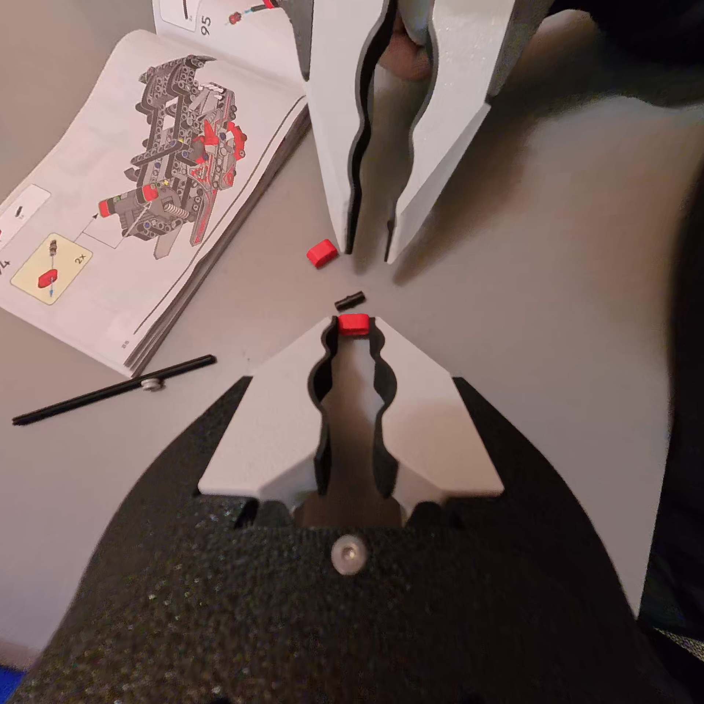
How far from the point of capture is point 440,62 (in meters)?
0.101

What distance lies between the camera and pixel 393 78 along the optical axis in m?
0.193

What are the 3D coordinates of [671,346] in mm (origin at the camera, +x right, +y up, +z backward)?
(162, 3, -150)

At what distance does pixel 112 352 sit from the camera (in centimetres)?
14.6

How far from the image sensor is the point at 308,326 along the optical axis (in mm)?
154

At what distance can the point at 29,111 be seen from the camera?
18.7 centimetres

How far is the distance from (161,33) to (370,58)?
19.1cm

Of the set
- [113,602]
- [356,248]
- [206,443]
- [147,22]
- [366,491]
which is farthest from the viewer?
[147,22]

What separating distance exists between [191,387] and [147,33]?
23.3 centimetres

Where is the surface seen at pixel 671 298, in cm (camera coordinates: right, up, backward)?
(16.9, 2.8, -15.6)

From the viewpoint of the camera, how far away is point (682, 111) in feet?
0.606

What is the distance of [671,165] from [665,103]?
0.048 m

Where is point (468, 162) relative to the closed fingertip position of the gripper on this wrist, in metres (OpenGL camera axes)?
(0.070, 0.099, -0.025)

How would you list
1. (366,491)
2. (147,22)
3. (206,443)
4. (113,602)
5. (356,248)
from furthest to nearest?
(147,22), (356,248), (366,491), (206,443), (113,602)

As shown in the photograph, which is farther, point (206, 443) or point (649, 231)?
point (649, 231)

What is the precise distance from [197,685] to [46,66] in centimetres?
33.5

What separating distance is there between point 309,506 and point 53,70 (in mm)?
318

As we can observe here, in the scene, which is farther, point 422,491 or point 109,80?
point 109,80

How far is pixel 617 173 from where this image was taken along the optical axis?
17.4 centimetres

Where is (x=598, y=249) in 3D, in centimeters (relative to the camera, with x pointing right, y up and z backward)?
(13.6, 5.7, -16.3)

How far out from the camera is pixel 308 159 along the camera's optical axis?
17.9 cm

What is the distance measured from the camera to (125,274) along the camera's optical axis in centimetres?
15.8

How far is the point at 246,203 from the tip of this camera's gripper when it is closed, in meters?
0.093

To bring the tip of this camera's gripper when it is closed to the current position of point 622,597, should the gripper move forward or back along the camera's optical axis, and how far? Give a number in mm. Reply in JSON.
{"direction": "back", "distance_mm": 104}

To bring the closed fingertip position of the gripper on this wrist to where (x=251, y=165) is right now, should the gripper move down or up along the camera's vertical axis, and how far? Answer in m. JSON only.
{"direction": "up", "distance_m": 0.092}

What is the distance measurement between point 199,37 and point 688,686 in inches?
17.76

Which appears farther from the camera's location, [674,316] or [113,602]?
[674,316]
